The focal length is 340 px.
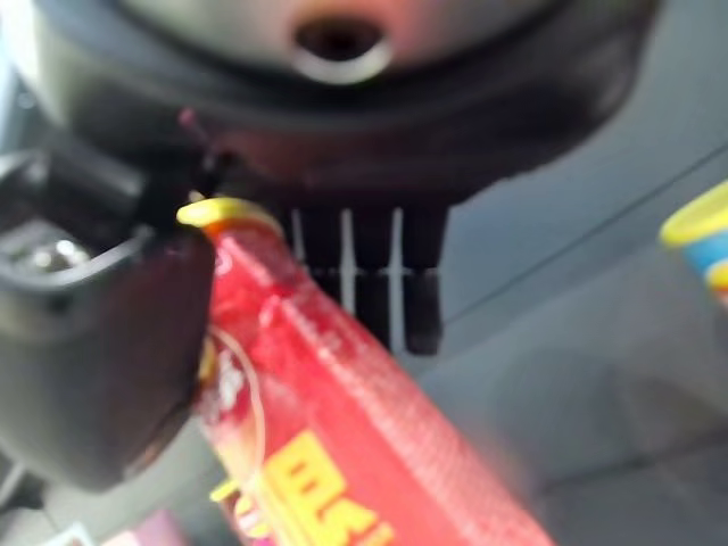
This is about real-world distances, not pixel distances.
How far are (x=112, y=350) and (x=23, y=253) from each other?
0.95 inches

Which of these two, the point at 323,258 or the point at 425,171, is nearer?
the point at 425,171

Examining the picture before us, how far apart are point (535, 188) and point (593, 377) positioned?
207mm

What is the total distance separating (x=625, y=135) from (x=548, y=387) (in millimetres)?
263

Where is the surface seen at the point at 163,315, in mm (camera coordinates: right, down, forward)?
(-42, 7, 73)

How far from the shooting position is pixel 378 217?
10.6 cm

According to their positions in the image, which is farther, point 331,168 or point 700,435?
point 700,435

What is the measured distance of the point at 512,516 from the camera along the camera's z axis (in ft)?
0.29

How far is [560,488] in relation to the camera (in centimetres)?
37.7

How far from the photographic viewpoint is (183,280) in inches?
2.87

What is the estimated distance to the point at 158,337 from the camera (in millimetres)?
75

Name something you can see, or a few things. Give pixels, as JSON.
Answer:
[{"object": "red can", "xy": [331, 432]}]

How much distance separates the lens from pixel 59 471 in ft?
0.26

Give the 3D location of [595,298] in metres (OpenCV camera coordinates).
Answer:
(0.237, 0.014, 0.347)

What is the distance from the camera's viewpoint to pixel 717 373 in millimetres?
310

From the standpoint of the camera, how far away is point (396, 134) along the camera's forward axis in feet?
0.20

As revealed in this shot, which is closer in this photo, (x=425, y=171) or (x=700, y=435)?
(x=425, y=171)
